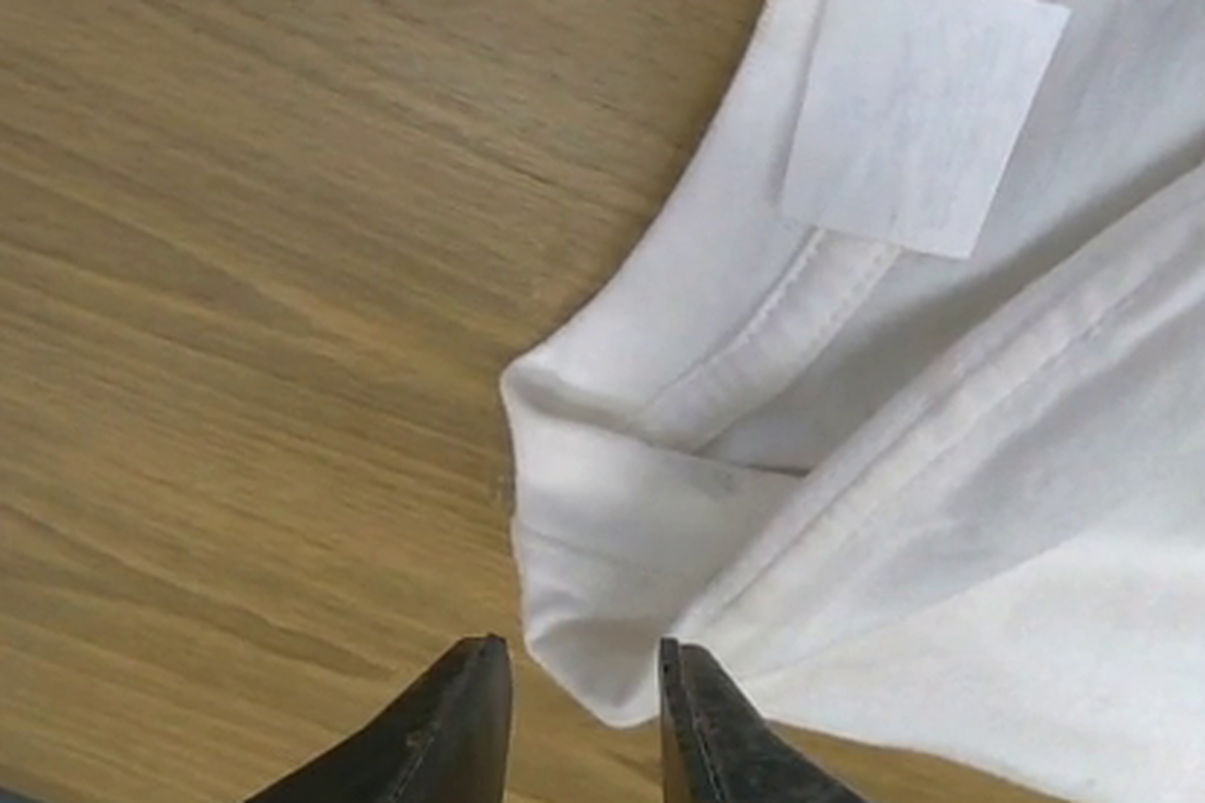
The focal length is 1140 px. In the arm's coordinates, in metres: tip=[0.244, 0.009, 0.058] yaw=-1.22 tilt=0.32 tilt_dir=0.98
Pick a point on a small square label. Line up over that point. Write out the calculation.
Small square label: pixel (929, 68)
Where the gripper would land: (636, 494)
Offset right in the picture ≈ 0.036 m
Offset up in the picture ≈ 0.066 m
Picture right, in the arm's axes = (cos(yaw), sin(yaw)) = (cos(-1.22), sin(-1.22)) = (0.344, -0.939)
Picture up, in the arm's axes = (-sin(yaw), cos(yaw)) = (0.939, 0.344)
Move = offset right × picture right + offset up × picture up = 0.036 × (0.344, -0.939) + 0.066 × (0.939, 0.344) = (0.074, -0.011) m
New position = tip + move = (0.244, 0.009) + (0.074, -0.011) = (0.318, -0.002) m
Length of the move = √(0.074² + (-0.011)²) = 0.075 m
Lined up already (within 0.02 m)? 0.075 ≥ 0.02, so no
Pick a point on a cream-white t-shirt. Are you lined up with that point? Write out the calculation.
Cream-white t-shirt: pixel (1136, 507)
Where the gripper would land: (636, 494)
Offset right in the picture ≈ 0.072 m
Offset up in the picture ≈ 0.009 m
Picture right, in the arm's axes = (cos(yaw), sin(yaw)) = (cos(-1.22), sin(-1.22)) = (0.344, -0.939)
Picture up, in the arm's axes = (-sin(yaw), cos(yaw)) = (0.939, 0.344)
Move = offset right × picture right + offset up × picture up = 0.072 × (0.344, -0.939) + 0.009 × (0.939, 0.344) = (0.033, -0.065) m
New position = tip + move = (0.244, 0.009) + (0.033, -0.065) = (0.277, -0.056) m
Length of the move = √(0.033² + (-0.065)²) = 0.073 m
Lined up (within 0.02 m)? 0.073 ≥ 0.02, so no
